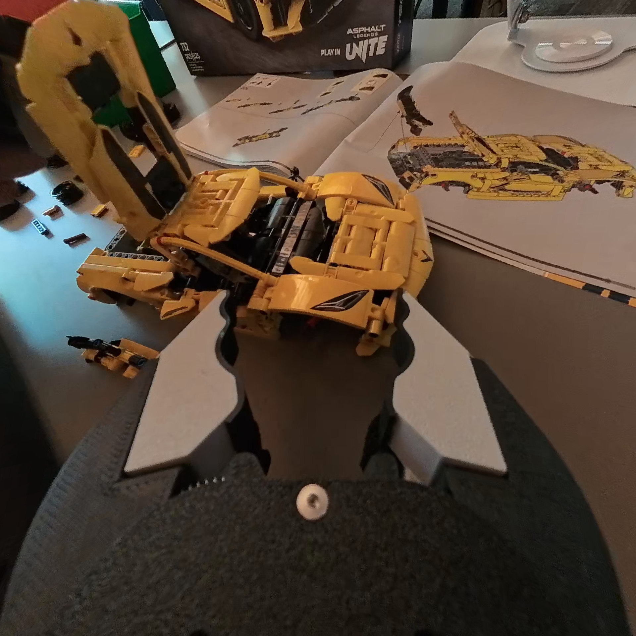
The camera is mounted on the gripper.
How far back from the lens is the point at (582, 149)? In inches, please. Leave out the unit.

8.4

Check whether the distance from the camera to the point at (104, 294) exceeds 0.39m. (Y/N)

N

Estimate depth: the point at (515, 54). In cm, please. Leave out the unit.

29.9

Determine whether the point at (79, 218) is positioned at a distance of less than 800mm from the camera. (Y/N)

Y

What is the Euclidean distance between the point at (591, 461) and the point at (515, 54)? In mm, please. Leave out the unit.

413

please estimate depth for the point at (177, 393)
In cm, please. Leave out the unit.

7.6

